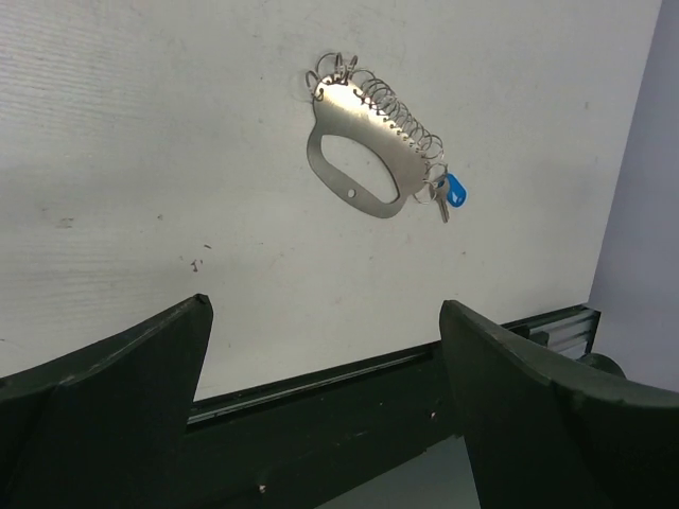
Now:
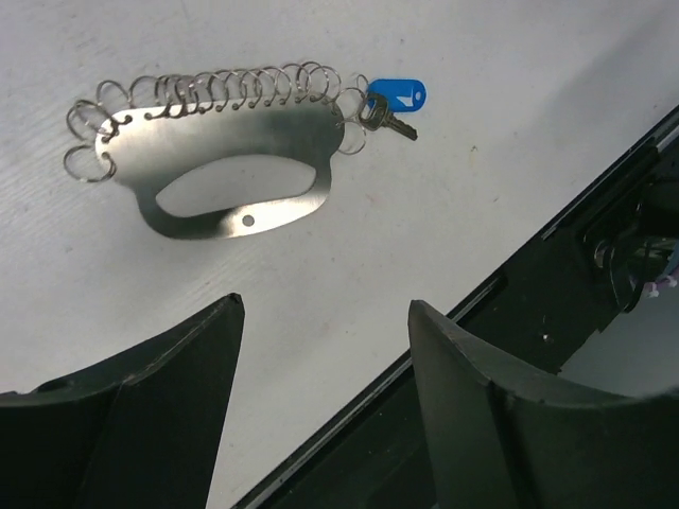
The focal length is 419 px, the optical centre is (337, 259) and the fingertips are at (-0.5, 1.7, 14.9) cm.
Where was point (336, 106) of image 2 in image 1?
[429, 170]
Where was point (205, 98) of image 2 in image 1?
[383, 108]
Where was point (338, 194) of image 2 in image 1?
[397, 220]
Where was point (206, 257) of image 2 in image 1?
[317, 194]
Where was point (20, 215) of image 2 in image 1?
[255, 77]
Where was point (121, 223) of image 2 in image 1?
[296, 132]
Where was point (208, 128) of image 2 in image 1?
[373, 125]
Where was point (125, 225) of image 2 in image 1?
[296, 135]
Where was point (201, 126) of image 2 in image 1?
[371, 120]
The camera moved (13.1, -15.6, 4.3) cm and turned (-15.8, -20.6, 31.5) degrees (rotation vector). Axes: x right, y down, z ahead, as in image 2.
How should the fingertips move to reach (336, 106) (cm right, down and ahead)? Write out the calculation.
In image 1: (429, 170)
Lens distortion: small
Without the rotation = (429, 170) rotated by (15.8, 20.6, -31.5) degrees = (506, -75)
Disparity in y = -75 - 106 = -181 px
Pixels from centre = -75 - 259 = -334 px
Depth = (focal length * move down - pixels from centre * move ahead) / disparity = (419 * (-15.6) - (-334) * 4.3) / (-181) = (-6536.4 - (-1436.2)) / (-181) = -5100.2 / (-181) = 28.2 cm
Right of the camera = (x - centre x) * depth / focal length = (336 - 337) * 28.2 / 419 = -0.1 cm
Down from the camera = (y - centre y) * depth / focal length = (106 - 259) * 28.2 / 419 = -10.3 cm
From the fingertips = (right, down, depth) - fingertips = (-0.1, -10.3, 28.2) - (-0.5, 1.7, 14.9) = (0.4, -12.0, 13.3) cm
If I closed now, would that point be between the fingertips? no
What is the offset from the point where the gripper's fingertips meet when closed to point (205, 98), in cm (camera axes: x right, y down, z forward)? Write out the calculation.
In image 1: (383, 108)
Lens distortion: small
Without the rotation = (383, 108) rotated by (15.8, 20.6, -31.5) degrees = (413, -104)
Disparity in x = 413 - 205 = 208 px
Pixels from centre = 413 - 337 = 76 px
Depth = (focal length * move right - pixels from centre * move ahead) / disparity = (419 * 13.1 - 76 * 4.3) / 208 = (5488.9 - 326.8) / 208 = 5162.1 / 208 = 24.8 cm
Right of the camera = (x - centre x) * depth / focal length = (205 - 337) * 24.8 / 419 = -7.8 cm
Down from the camera = (y - centre y) * depth / focal length = (98 - 259) * 24.8 / 419 = -9.5 cm
From the fingertips = (right, down, depth) - fingertips = (-7.8, -9.5, 24.8) - (-0.5, 1.7, 14.9) = (-7.3, -11.2, 9.9) cm
If I closed now, would that point be between the fingertips? no
